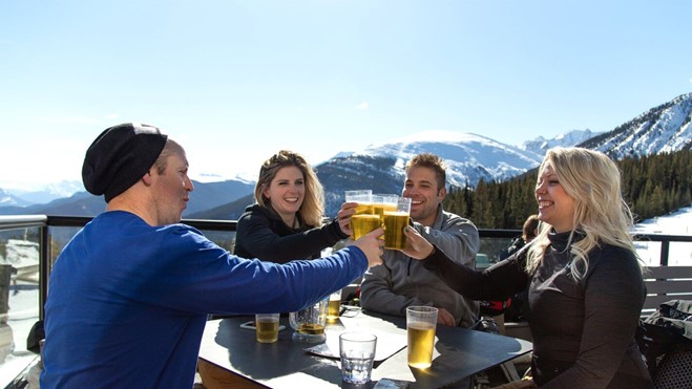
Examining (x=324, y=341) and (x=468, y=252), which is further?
(x=468, y=252)

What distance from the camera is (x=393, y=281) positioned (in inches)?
123

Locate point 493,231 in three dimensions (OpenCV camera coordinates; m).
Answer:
(1.64, 0.41, 5.62)

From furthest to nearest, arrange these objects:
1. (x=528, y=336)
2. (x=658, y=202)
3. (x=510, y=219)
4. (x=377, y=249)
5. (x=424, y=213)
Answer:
(x=658, y=202)
(x=510, y=219)
(x=528, y=336)
(x=424, y=213)
(x=377, y=249)

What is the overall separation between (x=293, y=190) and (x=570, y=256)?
1773 mm

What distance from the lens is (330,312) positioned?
2510 millimetres

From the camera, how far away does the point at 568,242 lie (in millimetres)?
2264

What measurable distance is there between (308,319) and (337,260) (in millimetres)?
682

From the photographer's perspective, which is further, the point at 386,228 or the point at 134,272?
the point at 386,228

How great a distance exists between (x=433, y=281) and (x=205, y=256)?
6.29 feet

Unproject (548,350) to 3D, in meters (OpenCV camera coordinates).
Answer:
(0.89, 0.69, 2.22)

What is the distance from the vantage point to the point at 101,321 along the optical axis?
1331 millimetres

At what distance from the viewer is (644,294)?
201 cm

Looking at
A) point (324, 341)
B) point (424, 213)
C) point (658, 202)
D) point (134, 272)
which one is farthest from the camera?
point (658, 202)

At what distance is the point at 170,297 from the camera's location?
4.38ft

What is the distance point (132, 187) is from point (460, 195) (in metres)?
40.9

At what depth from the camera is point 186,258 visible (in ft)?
4.38

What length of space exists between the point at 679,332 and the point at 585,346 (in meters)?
0.67

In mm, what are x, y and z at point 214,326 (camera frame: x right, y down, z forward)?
(-623, 628, 2395)

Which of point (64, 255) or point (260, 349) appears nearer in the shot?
point (64, 255)

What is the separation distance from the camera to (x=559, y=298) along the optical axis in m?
2.18

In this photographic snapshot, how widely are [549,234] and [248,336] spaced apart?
4.95 ft

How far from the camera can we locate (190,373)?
1.54 meters
